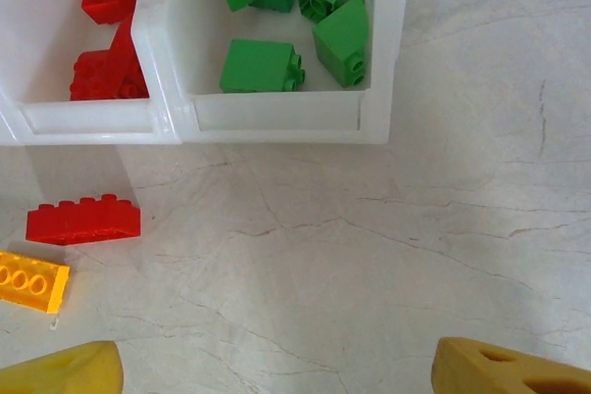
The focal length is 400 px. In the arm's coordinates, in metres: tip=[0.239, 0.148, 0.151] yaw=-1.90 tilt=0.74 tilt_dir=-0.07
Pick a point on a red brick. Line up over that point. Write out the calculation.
Red brick: at (84, 220)
Where the gripper would land: (333, 333)
Offset right in the image ≈ -0.145 m
Offset up in the image ≈ 0.067 m
Image right, in the arm's axes = (cos(yaw), sin(yaw)) = (cos(-1.90), sin(-1.90)) = (-0.323, -0.946)
Image up, in the arm's axes = (-sin(yaw), cos(yaw)) = (0.946, -0.323)
Move = offset right × image right + offset up × image up = -0.145 × (-0.323, -0.946) + 0.067 × (0.946, -0.323) = (0.110, 0.116) m
New position = tip + move = (0.239, 0.148) + (0.110, 0.116) = (0.349, 0.264) m
Distance to move = √(0.110² + 0.116²) = 0.160 m
Lined up to begin with (within 0.02 m)? 0.160 ≥ 0.02, so no
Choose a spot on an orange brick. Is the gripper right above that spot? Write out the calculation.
Orange brick: at (25, 281)
Where the gripper would land: (333, 333)
Offset right in the image ≈ -0.206 m
Offset up in the image ≈ 0.033 m
Image right, in the arm's axes = (cos(yaw), sin(yaw)) = (cos(-1.90), sin(-1.90)) = (-0.323, -0.946)
Image up, in the arm's axes = (-sin(yaw), cos(yaw)) = (0.946, -0.323)
Move = offset right × image right + offset up × image up = -0.206 × (-0.323, -0.946) + 0.033 × (0.946, -0.323) = (0.098, 0.184) m
New position = tip + move = (0.239, 0.148) + (0.098, 0.184) = (0.337, 0.332) m
Distance to move = √(0.098² + 0.184²) = 0.208 m
Lined up (within 0.02 m)? 0.208 ≥ 0.02, so no
